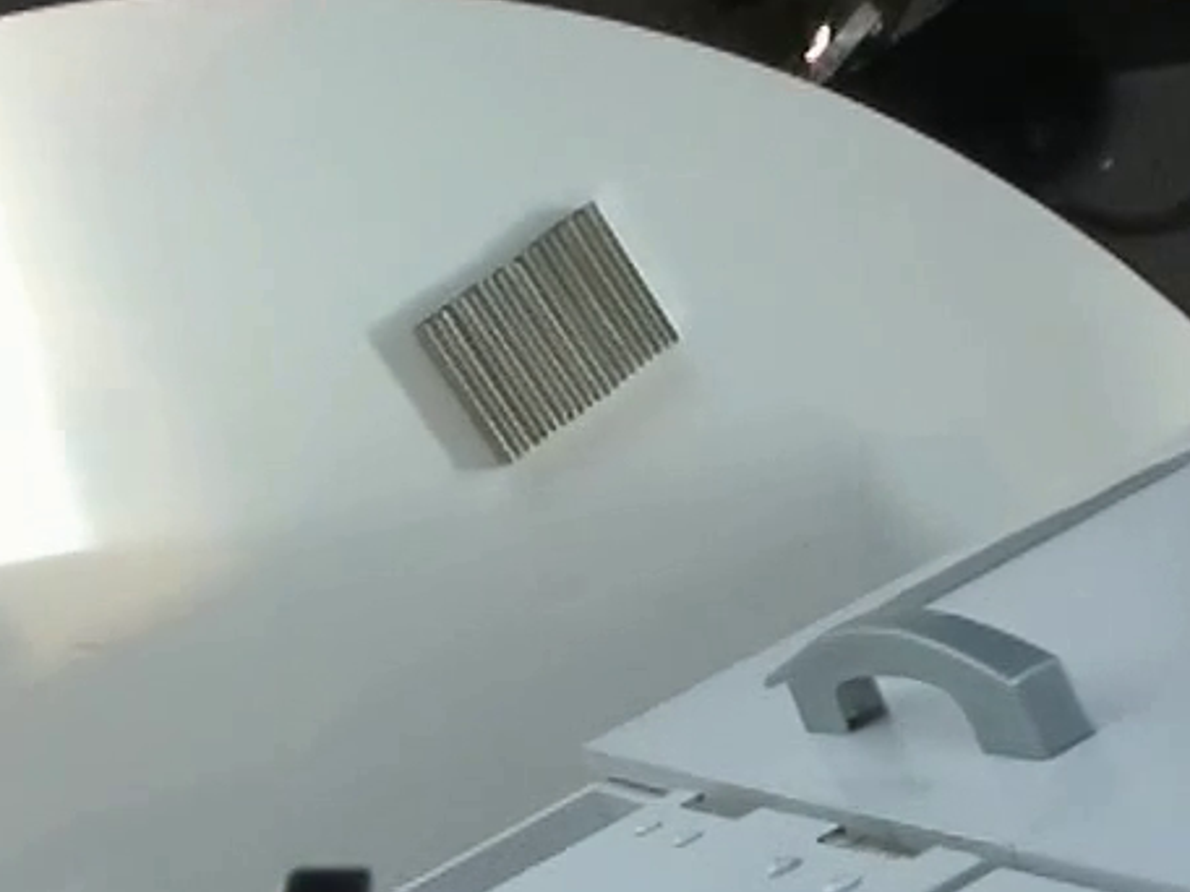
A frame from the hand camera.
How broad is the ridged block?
roughly 8.3 centimetres
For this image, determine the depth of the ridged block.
roughly 68.2 centimetres
